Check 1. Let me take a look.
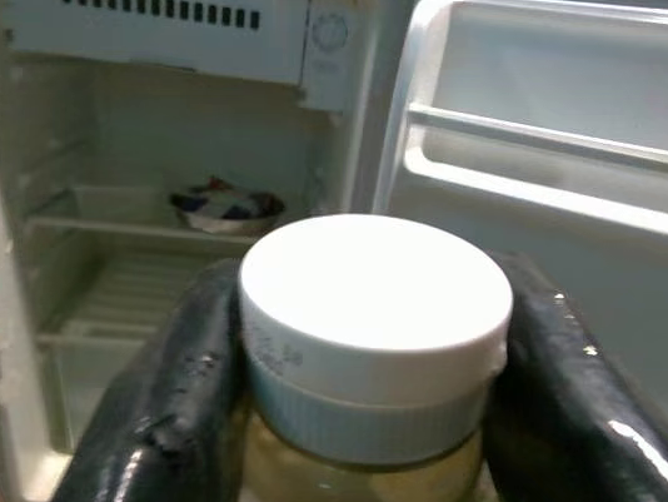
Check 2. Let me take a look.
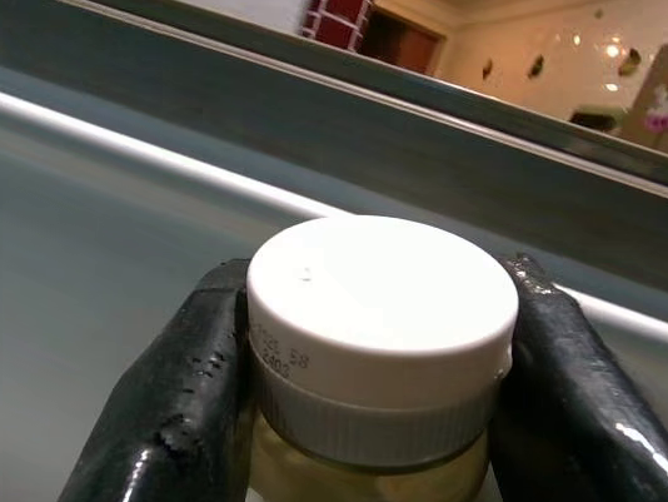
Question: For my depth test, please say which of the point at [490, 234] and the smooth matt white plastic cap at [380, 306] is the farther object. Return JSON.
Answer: {"answer": "point at [490, 234]"}

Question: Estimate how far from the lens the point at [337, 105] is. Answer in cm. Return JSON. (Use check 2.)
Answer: {"answer_cm": 15.0}

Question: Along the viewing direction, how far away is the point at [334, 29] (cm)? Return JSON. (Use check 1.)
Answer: {"answer_cm": 54.3}

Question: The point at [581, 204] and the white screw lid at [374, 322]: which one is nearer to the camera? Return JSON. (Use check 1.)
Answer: {"answer": "white screw lid at [374, 322]"}

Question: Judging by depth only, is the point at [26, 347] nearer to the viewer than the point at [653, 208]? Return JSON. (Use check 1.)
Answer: {"answer": false}

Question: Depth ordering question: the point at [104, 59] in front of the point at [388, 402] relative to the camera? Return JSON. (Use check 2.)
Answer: {"answer": false}

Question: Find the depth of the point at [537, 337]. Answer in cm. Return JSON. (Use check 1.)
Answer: {"answer_cm": 6.8}

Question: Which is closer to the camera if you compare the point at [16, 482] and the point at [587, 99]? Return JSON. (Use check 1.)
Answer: {"answer": "point at [587, 99]"}

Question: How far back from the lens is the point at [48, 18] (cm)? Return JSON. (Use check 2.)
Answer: {"answer_cm": 15.4}

